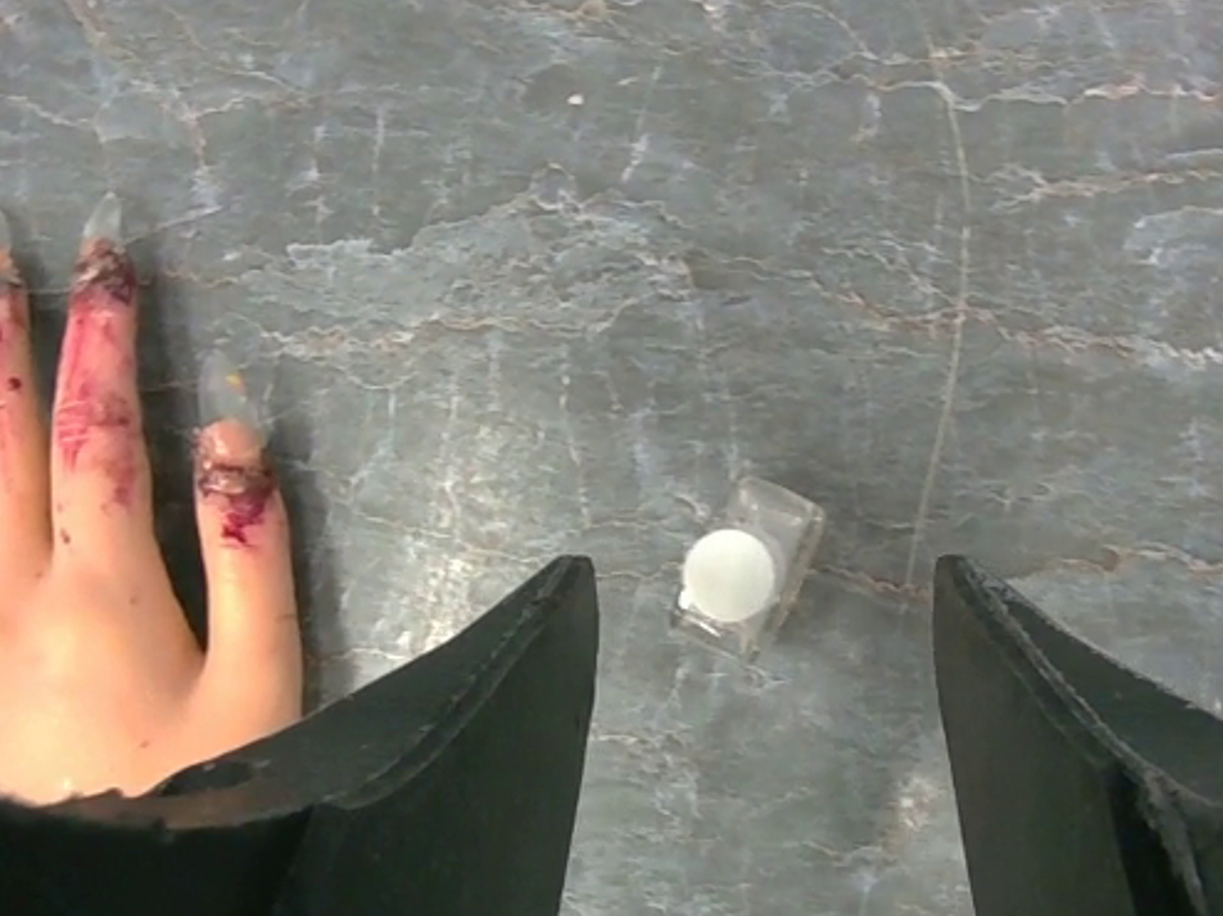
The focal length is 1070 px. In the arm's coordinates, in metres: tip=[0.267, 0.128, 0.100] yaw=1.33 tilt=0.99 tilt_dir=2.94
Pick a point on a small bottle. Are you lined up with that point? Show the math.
Small bottle: pixel (746, 563)
Where the gripper would land if it went straight down: (774, 575)
Error right in the image ≈ -0.005 m
Error up in the image ≈ 0.002 m
Image right, in the arm's axes = (cos(yaw), sin(yaw)) = (cos(1.33), sin(1.33)) = (0.238, 0.971)
Image up, in the arm's axes = (-sin(yaw), cos(yaw)) = (-0.971, 0.238)
Move = error right × image right + error up × image up = -0.005 × (0.238, 0.971) + 0.002 × (-0.971, 0.238) = (-0.003, -0.004) m
Goal = tip + move = (0.267, 0.128) + (-0.003, -0.004) = (0.264, 0.124) m
Length of the move = √((-0.003)² + (-0.004)²) = 0.005 m
Lined up (within 0.02 m)? 0.005 < 0.02, so yes
